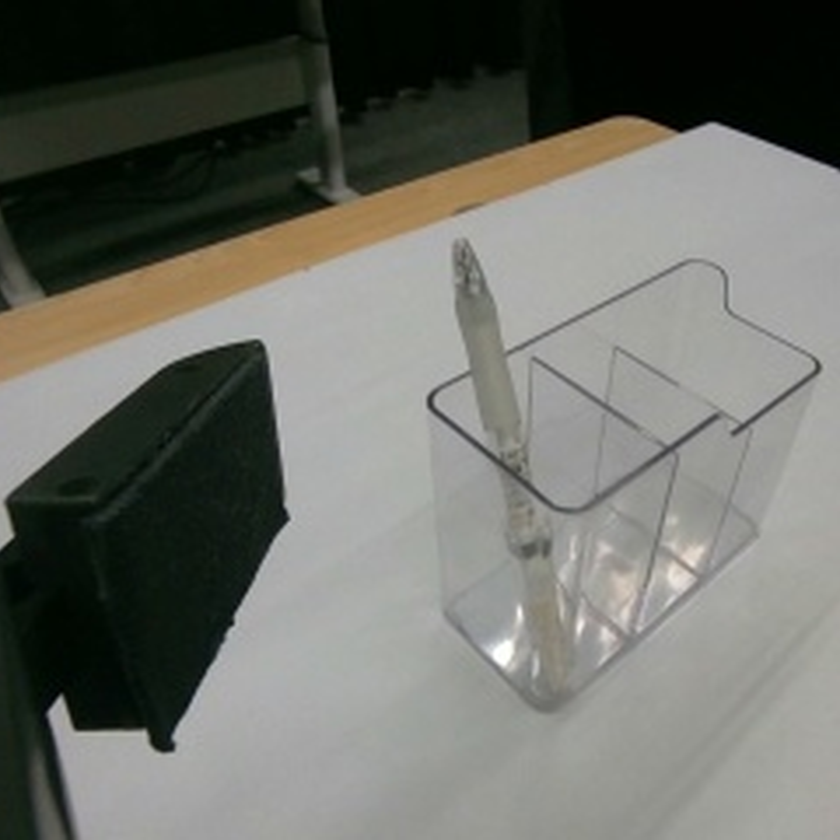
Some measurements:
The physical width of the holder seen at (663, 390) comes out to 15.0 centimetres.
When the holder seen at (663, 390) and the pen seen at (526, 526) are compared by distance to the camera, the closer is the pen.
